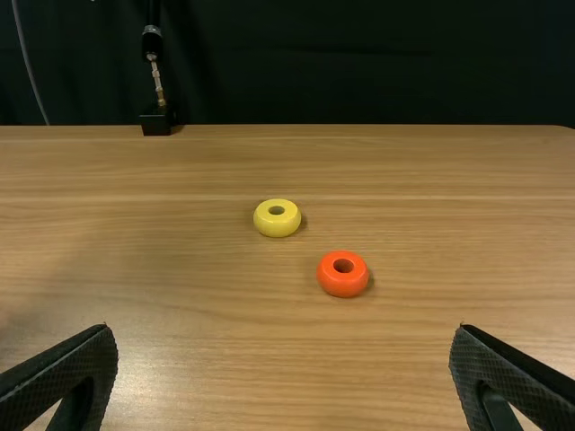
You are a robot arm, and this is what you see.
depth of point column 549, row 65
About 62.1 cm
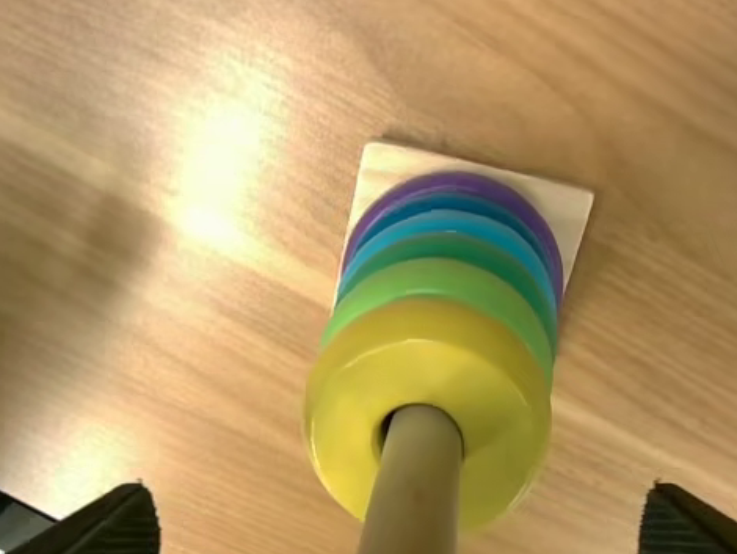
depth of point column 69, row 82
About 24.9 cm
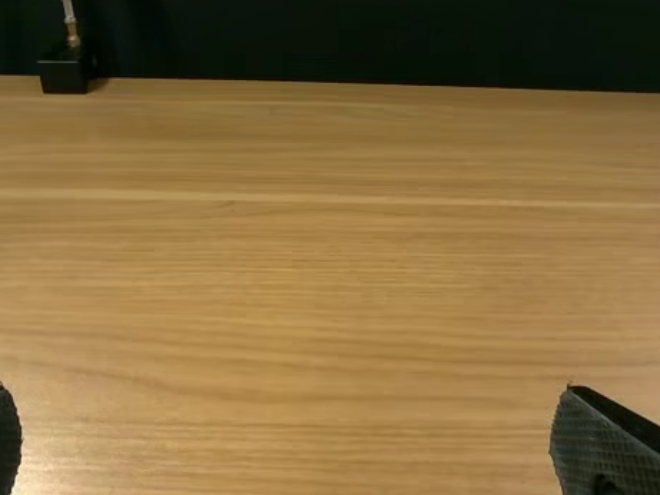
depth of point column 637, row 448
About 7.7 cm
